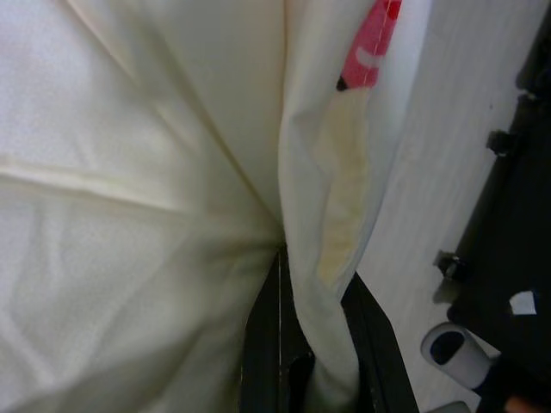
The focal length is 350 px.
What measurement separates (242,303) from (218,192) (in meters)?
0.029

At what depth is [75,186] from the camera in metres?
0.079

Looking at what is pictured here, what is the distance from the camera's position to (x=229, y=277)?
0.089m

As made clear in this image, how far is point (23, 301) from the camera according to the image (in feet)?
0.244

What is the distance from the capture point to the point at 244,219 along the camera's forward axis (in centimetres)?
9.1

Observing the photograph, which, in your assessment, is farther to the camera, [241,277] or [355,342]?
[241,277]

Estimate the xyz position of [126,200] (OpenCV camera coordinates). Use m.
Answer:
(-0.035, -0.001, 0.083)

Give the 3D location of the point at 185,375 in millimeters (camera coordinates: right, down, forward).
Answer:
(-21, 40, 83)

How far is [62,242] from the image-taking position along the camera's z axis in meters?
0.078

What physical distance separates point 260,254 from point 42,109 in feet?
0.198

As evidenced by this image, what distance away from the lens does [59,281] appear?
0.077 m

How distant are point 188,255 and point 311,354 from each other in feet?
0.127

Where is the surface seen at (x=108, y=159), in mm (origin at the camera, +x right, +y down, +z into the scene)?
(-39, -10, 80)

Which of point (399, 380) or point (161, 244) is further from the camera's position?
point (161, 244)

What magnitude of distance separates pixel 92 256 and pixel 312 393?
5.6cm

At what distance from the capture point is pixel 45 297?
7.6 centimetres

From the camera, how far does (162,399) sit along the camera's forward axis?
8.1cm

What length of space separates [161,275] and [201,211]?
0.060 feet

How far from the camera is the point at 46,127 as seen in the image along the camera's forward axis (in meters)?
0.079

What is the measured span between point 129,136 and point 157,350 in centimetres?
5.0

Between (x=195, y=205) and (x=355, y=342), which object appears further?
(x=195, y=205)
